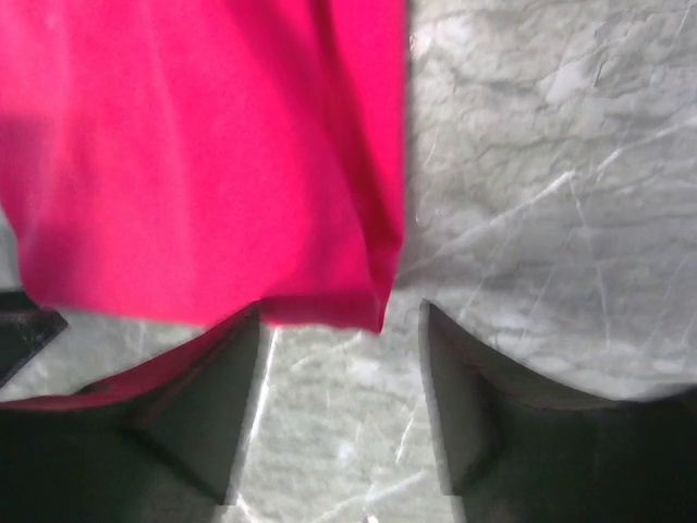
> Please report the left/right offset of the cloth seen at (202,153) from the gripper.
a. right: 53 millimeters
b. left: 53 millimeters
b.
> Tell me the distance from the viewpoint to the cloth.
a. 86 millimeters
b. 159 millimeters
b.
